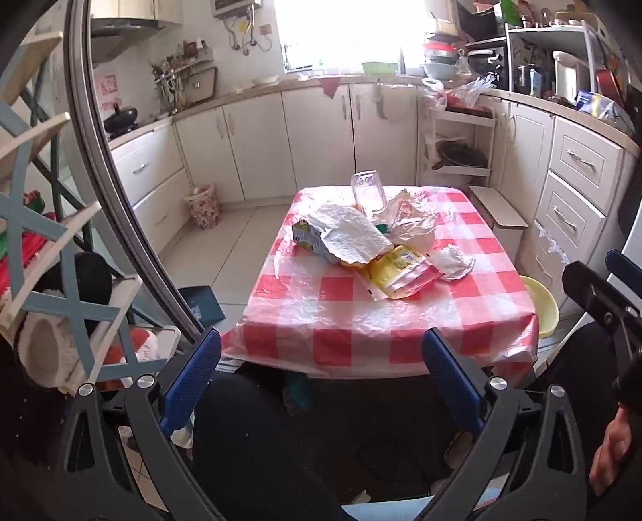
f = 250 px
> From the camera's point of view, how much farther is the surface at (x=289, y=183) than the surface at (x=483, y=87) (meters)?
0.652 metres
> Quick one: the surface at (x=300, y=347) or the surface at (x=464, y=140), which is farther out from the camera?
the surface at (x=464, y=140)
> How much distance separates the camera from the surface at (x=300, y=152) (meters)?
1.309 metres
